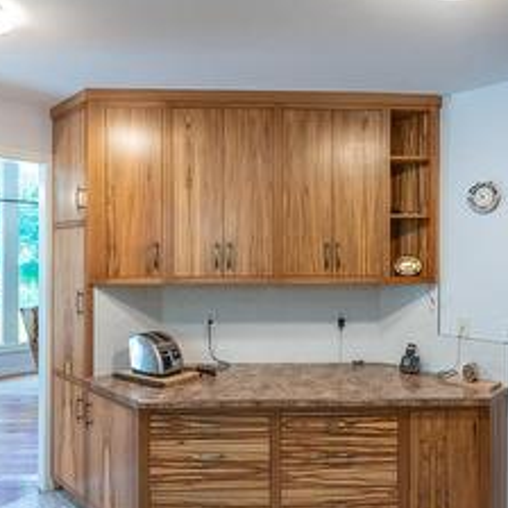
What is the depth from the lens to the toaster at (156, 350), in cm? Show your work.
Edges: (127, 353), (182, 353)
Real size parallel to the image plane ≈ 28.2 cm
Size in the image = 182 − 127 = 55 px
Focal length ≈ 520 px
Distance from the camera = focal length × real size ÷ size in the image = 520 × 28.2 ÷ 55 = 266.6 cm
